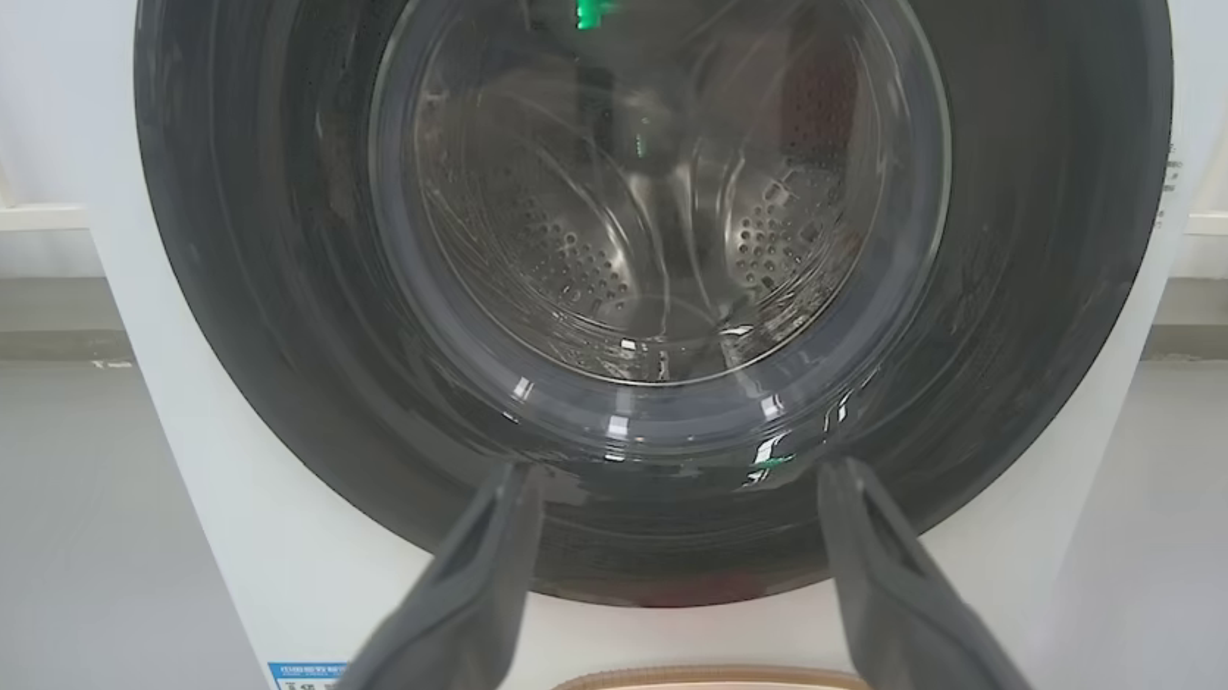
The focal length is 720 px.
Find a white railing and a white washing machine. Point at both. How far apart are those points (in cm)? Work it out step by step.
White railing: pixel (9, 215), depth ≈ 118.1 cm
White washing machine: pixel (439, 63), depth ≈ 35.7 cm
Difference in the image plane ≈ 101.7 cm
Depth difference = 118.1 - 35.7 = 82.4 cm
Total distance = √(difference in the image plane² + depth difference²) = √(101.7² + 82.4²) = 130.9 cm
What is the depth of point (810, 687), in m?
0.503
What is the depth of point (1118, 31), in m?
0.301
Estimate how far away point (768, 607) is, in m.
0.512
